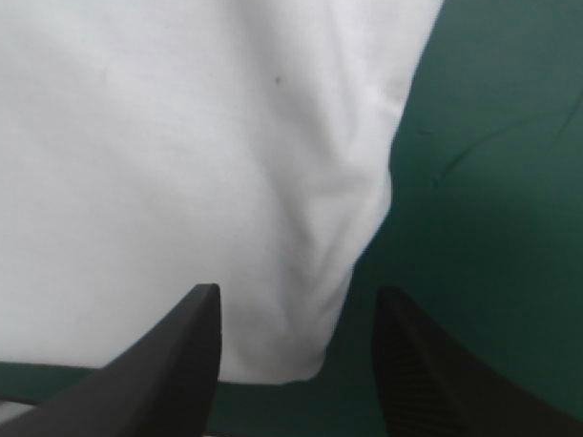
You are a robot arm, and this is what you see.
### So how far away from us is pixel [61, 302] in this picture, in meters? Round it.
Around 0.16 m.

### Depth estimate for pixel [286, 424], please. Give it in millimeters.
Around 162 mm.

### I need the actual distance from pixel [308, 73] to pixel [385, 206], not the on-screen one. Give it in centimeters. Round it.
Around 4 cm.

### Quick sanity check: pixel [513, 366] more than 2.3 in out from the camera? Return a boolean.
True

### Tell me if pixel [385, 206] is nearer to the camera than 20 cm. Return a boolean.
True

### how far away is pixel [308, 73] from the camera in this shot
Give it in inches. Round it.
Around 5 in.

